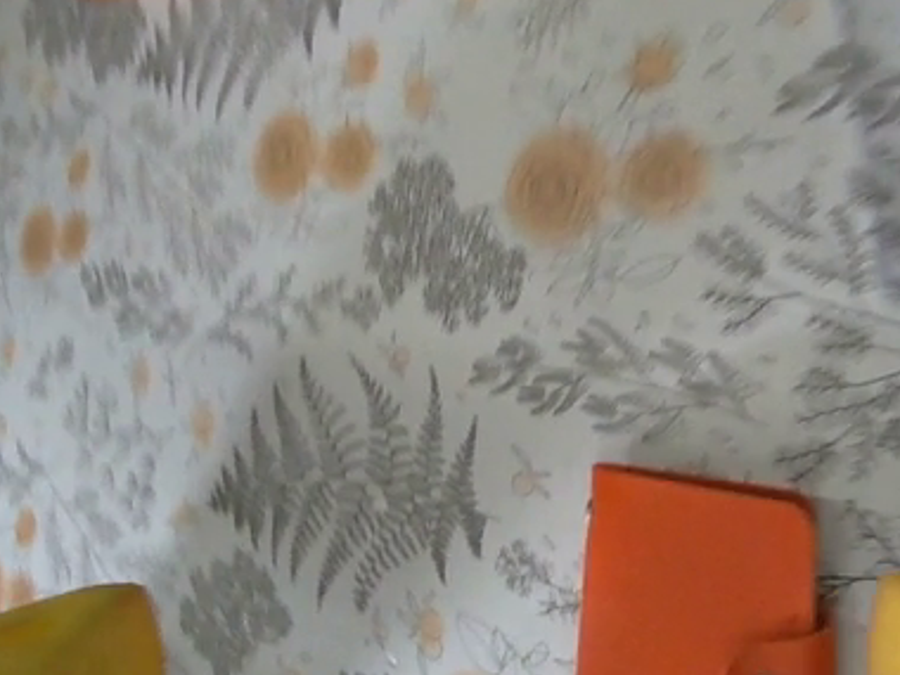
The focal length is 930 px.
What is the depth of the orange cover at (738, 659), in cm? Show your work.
Actual size ≈ 7.5 cm
Edges: (581, 649), (831, 666)
Size in pixels = √((831 - 581)² + (666 - 649)²) = 251 px
Distance = focal length · actual size / size in pixels = 930 · 7.5 / 251 = 27.8 cm
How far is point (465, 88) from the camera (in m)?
0.358
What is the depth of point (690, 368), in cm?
29.0
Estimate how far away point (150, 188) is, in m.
0.476
